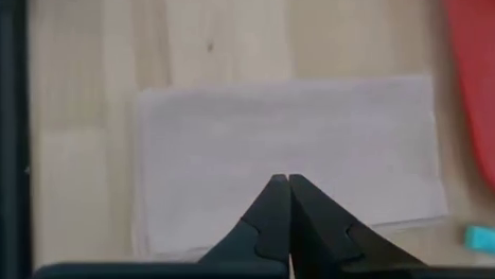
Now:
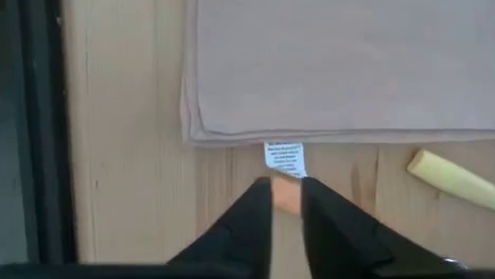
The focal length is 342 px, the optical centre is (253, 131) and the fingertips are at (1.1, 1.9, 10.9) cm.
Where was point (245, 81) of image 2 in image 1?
[185, 202]
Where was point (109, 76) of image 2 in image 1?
[70, 212]
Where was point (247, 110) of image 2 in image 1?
[189, 227]
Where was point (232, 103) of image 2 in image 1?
[176, 222]
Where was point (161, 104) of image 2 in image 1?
[115, 231]
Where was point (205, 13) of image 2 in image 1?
[148, 152]
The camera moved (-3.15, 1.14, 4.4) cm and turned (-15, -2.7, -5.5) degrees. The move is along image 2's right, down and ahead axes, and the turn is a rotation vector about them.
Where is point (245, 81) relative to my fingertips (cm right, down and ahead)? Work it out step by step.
Same point in image 1: (185, 202)
Lens distortion: small
Without the rotation = (185, 202) rotated by (15, 2.7, 5.5) degrees = (201, 105)
Disparity in x = 201 − 245 = -44 px
Pixels from centre = 201 − 253 = -52 px
Depth = (focal length × move right − pixels from centre × move ahead) ÷ disparity = (342 × (-3.15) − (-52) × 4.4) ÷ (-44) = (-1077.3 − (-228.8)) ÷ (-44) = -848.5 ÷ (-44) = 19.3 cm
Right of the camera = (x − centre x) × depth ÷ focal length = (245 − 253) × 19.3 ÷ 342 = -0.5 cm
Down from the camera = (y − centre y) × depth ÷ focal length = (81 − 131) × 19.3 ÷ 342 = -2.8 cm
Offset = (right, down, depth) − fingertips = (-0.5, -2.8, 19.3) − (1.1, 1.9, 10.9) = (-1.6, -4.7, 8.4) cm
If I closed now, would that point be between the fingertips? no
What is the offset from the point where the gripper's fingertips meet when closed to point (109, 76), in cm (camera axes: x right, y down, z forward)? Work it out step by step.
Same point in image 1: (70, 212)
Lens distortion: small
Without the rotation = (70, 212) rotated by (15, 2.7, 5.5) degrees = (91, 104)
Disparity in y = 104 − 76 = 28 px
Pixels from centre = 104 − 131 = -27 px
Depth = (focal length × move down − pixels from centre × move ahead) ÷ disparity = (342 × 1.14 − (-27) × 4.4) ÷ 28 = (389.88 − (-118.8)) ÷ 28 = 508.68 ÷ 28 = 18.2 cm
Right of the camera = (x − centre x) × depth ÷ focal length = (109 − 253) × 18.2 ÷ 342 = -7.7 cm
Down from the camera = (y − centre y) × depth ÷ focal length = (76 − 131) × 18.2 ÷ 342 = -2.9 cm
Offset = (right, down, depth) − fingertips = (-7.7, -2.9, 18.2) − (1.1, 1.9, 10.9) = (-8.8, -4.8, 7.3) cm
If I closed now, would that point be between the fingertips? no
